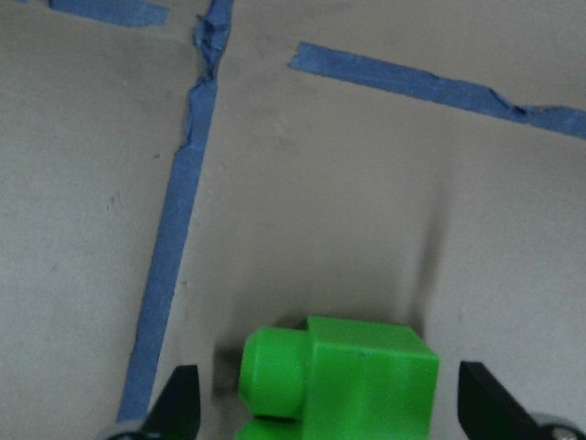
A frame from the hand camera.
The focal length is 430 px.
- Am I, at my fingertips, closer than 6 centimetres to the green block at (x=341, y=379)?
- Yes.
